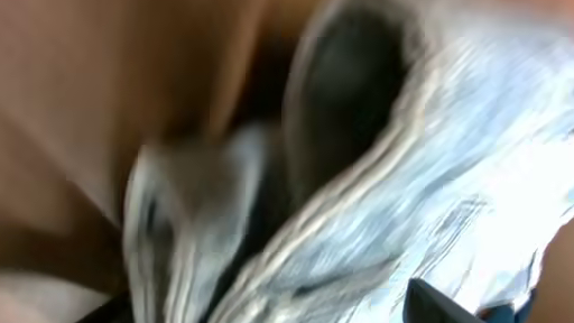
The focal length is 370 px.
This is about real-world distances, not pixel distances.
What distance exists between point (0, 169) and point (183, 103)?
3.3 centimetres

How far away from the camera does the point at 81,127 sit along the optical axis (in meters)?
0.063

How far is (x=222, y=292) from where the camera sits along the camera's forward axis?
79 mm

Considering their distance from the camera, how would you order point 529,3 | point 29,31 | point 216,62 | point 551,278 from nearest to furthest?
point 29,31 → point 216,62 → point 529,3 → point 551,278

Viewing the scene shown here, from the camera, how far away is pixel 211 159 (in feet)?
0.260

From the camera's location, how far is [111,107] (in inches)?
2.54

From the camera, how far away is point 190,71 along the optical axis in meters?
0.070

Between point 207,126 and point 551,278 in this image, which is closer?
point 207,126

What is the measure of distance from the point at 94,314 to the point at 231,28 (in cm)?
6.2

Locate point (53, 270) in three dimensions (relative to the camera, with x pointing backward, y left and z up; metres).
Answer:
(-0.076, 0.050, -0.023)

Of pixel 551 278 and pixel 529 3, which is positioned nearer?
pixel 529 3

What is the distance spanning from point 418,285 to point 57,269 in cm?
8.1

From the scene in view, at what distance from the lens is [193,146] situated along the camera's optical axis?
79 millimetres

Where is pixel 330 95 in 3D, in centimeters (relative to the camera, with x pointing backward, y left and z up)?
(-8.8, -1.0, 1.6)

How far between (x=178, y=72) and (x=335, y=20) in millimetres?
37

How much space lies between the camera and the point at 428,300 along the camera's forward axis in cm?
7.9

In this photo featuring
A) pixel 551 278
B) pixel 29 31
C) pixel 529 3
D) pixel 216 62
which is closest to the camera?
pixel 29 31

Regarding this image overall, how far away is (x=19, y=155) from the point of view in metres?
0.060

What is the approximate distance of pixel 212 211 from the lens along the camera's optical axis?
0.076 meters

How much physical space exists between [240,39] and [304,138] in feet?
0.089

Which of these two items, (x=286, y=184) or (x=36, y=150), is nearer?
(x=36, y=150)

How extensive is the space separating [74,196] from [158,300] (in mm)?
28

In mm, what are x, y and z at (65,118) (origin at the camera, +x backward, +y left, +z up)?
(-61, 38, 7)
